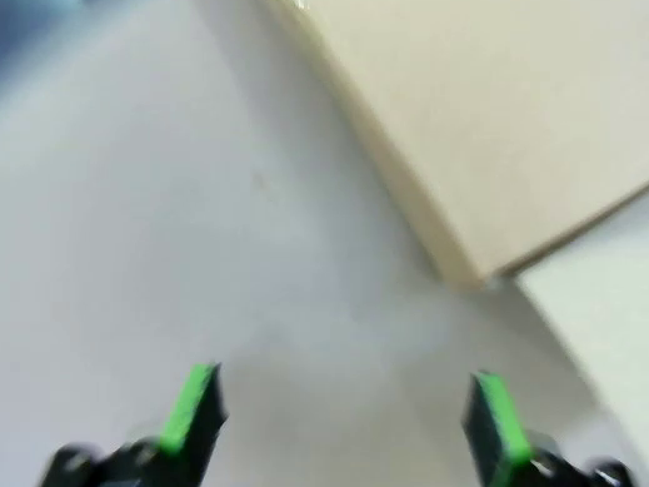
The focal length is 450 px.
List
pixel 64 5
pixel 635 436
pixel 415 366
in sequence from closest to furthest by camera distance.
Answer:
1. pixel 635 436
2. pixel 415 366
3. pixel 64 5

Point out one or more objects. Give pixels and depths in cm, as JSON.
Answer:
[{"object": "box", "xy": [510, 99], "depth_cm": 13.3}]

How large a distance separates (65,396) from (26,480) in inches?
3.40

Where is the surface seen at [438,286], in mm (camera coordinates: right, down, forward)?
(59, 22, 231)

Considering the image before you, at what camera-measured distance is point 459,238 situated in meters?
0.13

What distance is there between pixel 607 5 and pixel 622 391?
0.456 ft

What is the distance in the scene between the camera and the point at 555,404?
0.21m

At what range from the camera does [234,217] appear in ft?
0.82

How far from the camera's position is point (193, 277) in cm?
24.8

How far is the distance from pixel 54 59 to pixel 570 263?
35.2cm

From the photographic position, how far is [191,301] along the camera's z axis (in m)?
0.25

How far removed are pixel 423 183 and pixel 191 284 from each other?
6.28 inches

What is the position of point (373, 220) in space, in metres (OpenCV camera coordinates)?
(0.026, -0.012, 0.239)

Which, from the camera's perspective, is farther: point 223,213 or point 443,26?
point 223,213

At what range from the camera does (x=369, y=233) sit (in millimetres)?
239

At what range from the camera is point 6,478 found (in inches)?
9.80

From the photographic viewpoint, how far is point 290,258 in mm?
242

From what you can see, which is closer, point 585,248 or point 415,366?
point 585,248
